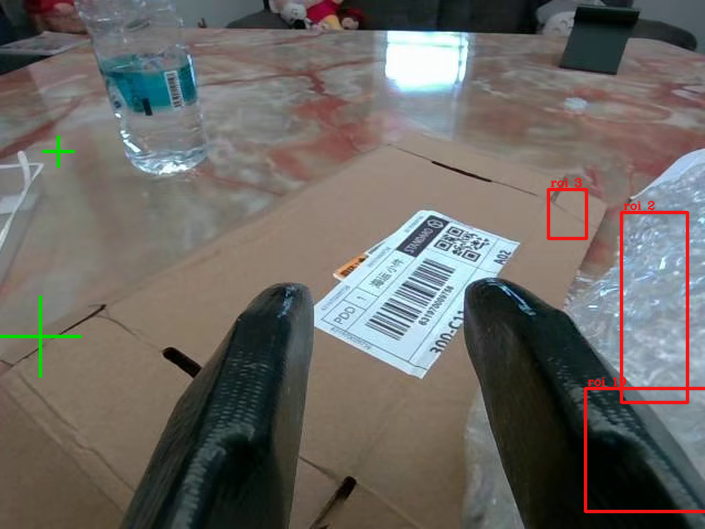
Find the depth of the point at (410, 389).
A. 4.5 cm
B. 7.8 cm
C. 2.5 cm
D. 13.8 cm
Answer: D.
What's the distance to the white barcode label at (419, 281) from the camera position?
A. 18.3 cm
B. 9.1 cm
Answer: A.
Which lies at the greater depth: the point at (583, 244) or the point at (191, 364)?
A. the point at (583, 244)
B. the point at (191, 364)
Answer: A.
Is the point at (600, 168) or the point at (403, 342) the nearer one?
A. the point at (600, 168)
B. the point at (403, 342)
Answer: B.
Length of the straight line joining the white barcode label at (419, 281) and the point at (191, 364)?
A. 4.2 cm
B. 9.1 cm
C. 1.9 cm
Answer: B.
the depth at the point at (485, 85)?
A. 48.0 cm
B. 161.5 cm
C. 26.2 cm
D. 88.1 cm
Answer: A.
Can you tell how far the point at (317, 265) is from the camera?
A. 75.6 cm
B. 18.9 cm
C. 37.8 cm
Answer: B.
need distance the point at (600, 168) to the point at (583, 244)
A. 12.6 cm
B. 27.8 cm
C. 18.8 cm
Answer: A.
